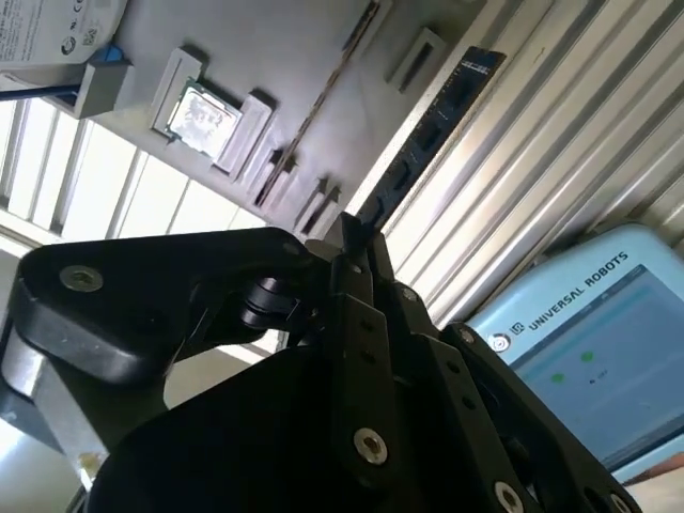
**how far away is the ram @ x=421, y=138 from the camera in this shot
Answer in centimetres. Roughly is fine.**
Around 13 centimetres

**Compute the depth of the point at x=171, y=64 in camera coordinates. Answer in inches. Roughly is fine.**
Around 10 inches

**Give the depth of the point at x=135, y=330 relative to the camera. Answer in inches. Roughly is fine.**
Around 3 inches

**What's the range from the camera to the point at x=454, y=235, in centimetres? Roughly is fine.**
Around 31 centimetres

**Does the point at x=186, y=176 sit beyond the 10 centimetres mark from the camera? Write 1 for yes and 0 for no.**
1

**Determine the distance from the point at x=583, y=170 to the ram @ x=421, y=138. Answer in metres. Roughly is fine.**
Around 0.20 metres

